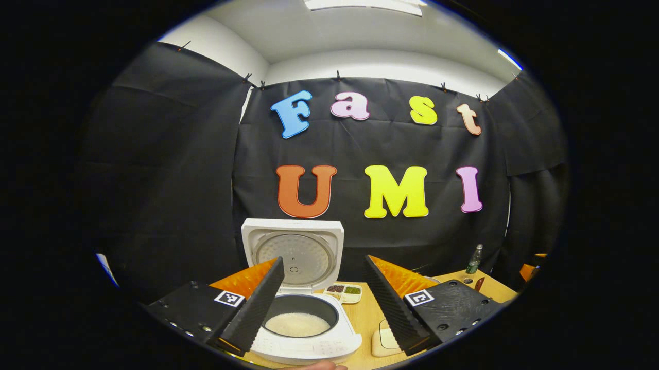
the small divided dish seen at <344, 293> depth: 55 centimeters.
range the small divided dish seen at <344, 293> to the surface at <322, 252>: 40 centimeters.
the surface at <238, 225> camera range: 79 centimeters.
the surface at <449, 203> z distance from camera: 70 centimeters.
